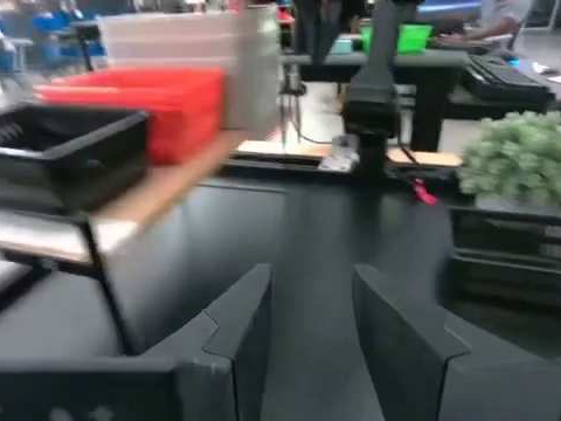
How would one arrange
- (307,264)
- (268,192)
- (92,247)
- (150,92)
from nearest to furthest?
(92,247) < (150,92) < (307,264) < (268,192)

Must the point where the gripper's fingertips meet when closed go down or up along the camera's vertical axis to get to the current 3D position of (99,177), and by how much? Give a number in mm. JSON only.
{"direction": "up", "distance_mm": 44}

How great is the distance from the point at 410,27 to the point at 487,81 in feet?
0.735

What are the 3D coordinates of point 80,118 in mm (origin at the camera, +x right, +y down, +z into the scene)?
(-183, -84, 345)

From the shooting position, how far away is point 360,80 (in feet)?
1.899

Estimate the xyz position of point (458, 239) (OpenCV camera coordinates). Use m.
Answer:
(0.220, 0.036, 0.467)

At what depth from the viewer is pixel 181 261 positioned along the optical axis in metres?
0.478

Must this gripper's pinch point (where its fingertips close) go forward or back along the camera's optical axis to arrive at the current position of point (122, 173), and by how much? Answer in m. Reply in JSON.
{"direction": "forward", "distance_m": 0.189}

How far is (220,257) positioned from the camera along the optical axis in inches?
18.86

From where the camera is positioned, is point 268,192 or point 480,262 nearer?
point 480,262

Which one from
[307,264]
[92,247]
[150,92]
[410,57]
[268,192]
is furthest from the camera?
[410,57]

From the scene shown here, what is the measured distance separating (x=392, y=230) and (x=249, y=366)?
0.469 meters

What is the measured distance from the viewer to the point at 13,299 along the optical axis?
427 mm

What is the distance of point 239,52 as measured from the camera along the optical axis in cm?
40.8

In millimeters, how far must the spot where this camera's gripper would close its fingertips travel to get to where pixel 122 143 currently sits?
232

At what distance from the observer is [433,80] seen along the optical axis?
88.4 cm

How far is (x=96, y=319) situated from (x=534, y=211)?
20.03 inches

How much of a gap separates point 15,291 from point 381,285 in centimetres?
49.1

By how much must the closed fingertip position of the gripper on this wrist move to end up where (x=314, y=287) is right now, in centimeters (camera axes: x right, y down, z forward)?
(2.9, 6.6, 31.4)

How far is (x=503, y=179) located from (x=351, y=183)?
0.240 metres

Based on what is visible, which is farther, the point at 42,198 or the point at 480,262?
the point at 480,262

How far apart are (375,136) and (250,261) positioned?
0.302 m

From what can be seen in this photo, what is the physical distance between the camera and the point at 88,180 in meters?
0.267

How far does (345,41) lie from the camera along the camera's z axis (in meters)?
0.977

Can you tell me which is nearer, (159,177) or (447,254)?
(159,177)

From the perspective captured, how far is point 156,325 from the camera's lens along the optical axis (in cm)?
38.5

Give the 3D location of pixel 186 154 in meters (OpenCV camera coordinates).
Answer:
(-0.091, -0.054, 0.368)
